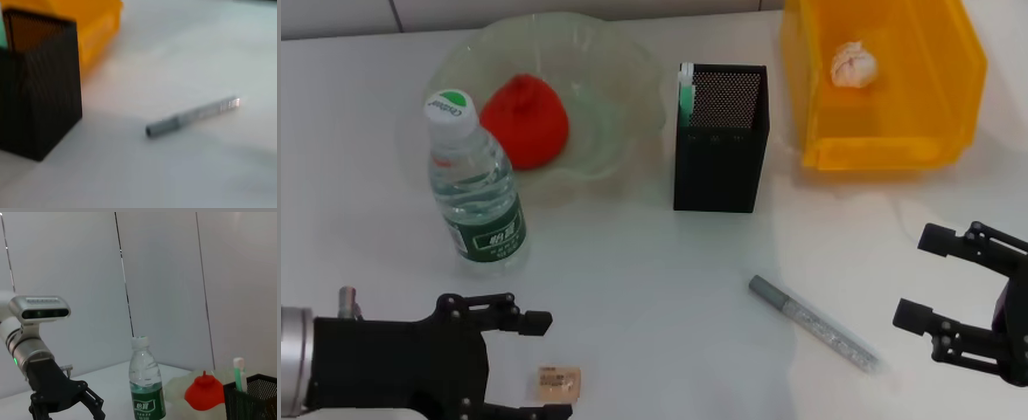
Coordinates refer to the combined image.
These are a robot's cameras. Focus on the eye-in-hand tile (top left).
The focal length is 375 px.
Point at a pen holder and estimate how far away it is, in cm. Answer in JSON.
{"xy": [30, 83], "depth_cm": 28.5}
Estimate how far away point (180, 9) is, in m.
0.733
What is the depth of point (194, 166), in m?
0.345
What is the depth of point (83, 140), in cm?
36.4
